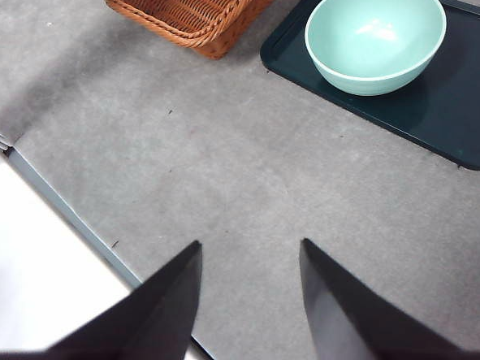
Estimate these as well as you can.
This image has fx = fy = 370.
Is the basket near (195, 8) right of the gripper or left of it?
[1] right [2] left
2
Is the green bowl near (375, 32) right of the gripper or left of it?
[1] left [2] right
2
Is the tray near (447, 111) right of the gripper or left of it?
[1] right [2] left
1
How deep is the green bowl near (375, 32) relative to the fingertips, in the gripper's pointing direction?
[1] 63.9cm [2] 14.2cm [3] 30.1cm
3
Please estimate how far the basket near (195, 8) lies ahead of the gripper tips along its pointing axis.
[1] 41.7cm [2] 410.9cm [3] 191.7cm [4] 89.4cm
1
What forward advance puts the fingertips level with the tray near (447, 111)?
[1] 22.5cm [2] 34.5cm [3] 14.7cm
1
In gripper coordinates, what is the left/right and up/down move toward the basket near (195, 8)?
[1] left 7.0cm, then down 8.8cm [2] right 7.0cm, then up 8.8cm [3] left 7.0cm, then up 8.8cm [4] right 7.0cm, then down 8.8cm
3
